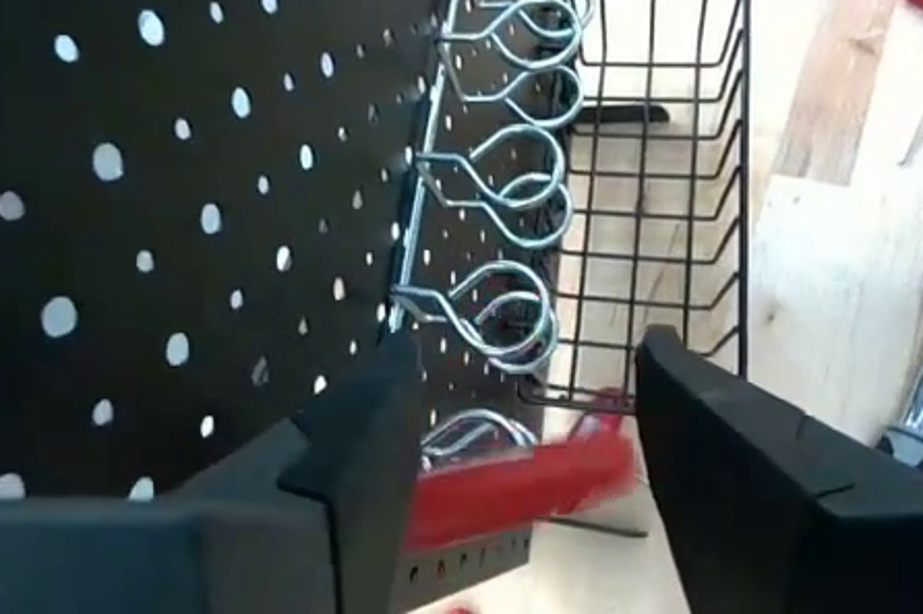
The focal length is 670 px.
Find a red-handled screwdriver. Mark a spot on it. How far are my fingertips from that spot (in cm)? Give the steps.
Where the fingertips would meet: pixel (534, 364), depth ≈ 11.0 cm
Red-handled screwdriver: pixel (520, 470), depth ≈ 13.6 cm
Ahead = object depth − fingertip depth = 13.6 − 11.0 = 2.6 cm
Right of the fingertips ≈ 0.0 cm
Down from the fingertips ≈ 2.6 cm
Distance = √(ahead² + right² + down²) = √(2.6² + 0.0² + 2.6²) = 3.7 cm
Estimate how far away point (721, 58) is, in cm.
44.5
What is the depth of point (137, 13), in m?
0.11
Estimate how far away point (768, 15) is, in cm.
45.0
